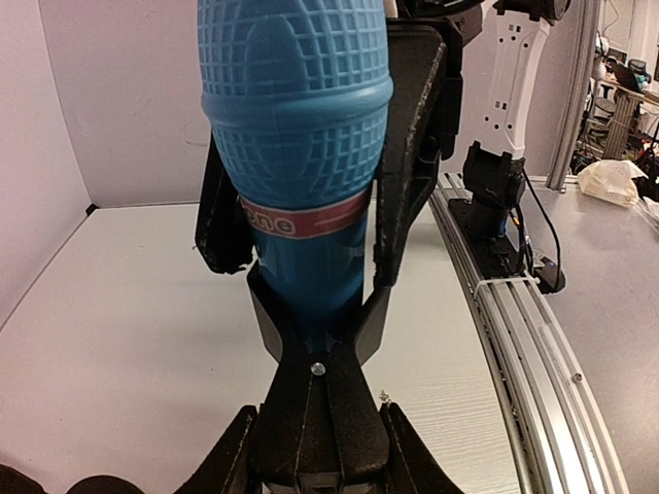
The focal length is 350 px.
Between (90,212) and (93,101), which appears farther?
(90,212)

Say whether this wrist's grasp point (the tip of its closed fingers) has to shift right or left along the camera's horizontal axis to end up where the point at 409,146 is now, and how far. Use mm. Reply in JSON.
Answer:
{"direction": "right", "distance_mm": 23}

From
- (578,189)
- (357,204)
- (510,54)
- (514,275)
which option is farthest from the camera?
(578,189)

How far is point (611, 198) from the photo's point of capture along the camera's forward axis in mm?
593

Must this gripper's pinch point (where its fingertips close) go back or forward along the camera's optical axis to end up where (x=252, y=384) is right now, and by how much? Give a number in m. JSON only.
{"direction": "forward", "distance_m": 0.255}

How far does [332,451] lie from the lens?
67mm

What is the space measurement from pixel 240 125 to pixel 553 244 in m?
0.600

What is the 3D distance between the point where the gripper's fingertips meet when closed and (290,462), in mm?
31

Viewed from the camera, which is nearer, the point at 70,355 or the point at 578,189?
the point at 70,355

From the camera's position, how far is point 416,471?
0.187ft

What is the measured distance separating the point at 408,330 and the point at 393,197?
348mm

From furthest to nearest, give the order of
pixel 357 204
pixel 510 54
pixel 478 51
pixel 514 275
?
pixel 478 51 → pixel 514 275 → pixel 510 54 → pixel 357 204

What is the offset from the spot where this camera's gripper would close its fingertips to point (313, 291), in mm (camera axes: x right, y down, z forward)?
(-1, -39, 4)

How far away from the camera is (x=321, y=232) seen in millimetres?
83

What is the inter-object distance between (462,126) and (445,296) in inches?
14.23

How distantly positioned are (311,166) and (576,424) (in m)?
0.384

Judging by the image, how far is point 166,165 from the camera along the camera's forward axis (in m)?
0.657

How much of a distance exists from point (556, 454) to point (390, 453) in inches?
12.62

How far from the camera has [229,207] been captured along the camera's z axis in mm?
97

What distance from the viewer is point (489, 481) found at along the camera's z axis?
244mm

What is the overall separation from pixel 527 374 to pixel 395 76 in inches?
14.49

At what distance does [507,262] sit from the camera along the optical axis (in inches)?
17.70

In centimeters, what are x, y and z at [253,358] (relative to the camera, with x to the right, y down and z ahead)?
(-7.4, 13.3, 37.6)

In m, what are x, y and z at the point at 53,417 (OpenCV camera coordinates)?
(-0.313, 0.207, 0.292)

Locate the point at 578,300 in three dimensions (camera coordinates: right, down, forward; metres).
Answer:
(0.367, 0.084, 0.400)

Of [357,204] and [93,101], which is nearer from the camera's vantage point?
[357,204]

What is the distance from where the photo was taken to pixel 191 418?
314mm
